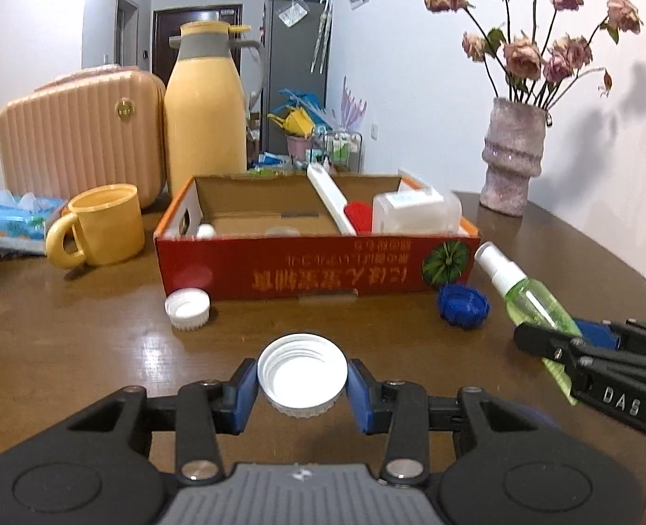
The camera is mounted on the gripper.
Query: I want to know how far the surface at (447, 61) is from the camera. [inches] Reply in plain English.
Result: The camera is 45.7 in from the surface at (447, 61).
Query: If I drew a straight line from the surface at (447, 61) to the surface at (467, 147), how long would it be? [inches] Reply in plain English.
Result: About 15.0 in, straight-line.
Query: At what distance from the camera does the surface at (467, 147) appear? [inches] Reply in plain English.
Result: Estimated at 44.8 in.
Query: Estimate how far from the lens the surface at (375, 119) is. [inches] Reply in plain English.
Result: Depth: 75.1 in.
Query: Depth to the surface at (269, 307), please. [inches] Reply in plain English.
Result: Depth: 12.9 in.
